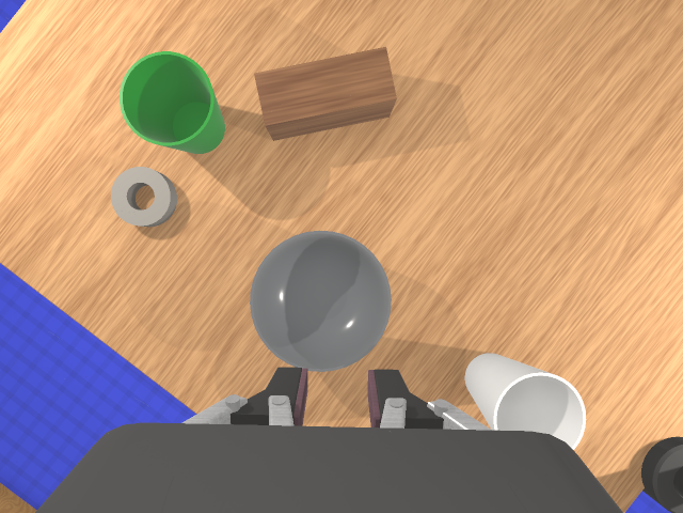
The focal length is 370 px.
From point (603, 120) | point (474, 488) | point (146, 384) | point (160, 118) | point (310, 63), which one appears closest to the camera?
point (474, 488)

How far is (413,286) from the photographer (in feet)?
1.516

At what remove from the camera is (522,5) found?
45.9 centimetres

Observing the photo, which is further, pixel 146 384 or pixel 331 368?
pixel 146 384

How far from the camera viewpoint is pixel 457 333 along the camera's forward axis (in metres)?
0.464

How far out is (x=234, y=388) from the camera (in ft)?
1.508

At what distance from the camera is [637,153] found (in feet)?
1.525

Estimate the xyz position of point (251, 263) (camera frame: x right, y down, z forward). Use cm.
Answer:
(-11.0, 0.8, 45.7)

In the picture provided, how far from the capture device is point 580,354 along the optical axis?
1.535 ft

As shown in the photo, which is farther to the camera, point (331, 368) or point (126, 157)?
point (126, 157)

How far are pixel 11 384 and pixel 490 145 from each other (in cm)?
153.4

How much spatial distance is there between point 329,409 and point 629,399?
1.235 ft

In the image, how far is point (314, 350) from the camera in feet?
1.427

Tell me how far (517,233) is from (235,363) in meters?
0.382

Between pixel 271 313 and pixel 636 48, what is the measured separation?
0.550 metres

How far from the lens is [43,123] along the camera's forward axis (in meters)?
0.449

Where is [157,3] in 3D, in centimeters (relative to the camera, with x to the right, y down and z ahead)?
(-22.1, -30.3, 44.9)

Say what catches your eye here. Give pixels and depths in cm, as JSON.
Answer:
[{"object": "block", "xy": [327, 93], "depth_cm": 40.0}, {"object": "bowl", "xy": [320, 300], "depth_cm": 45.6}, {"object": "cup", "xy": [525, 398], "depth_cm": 43.4}]
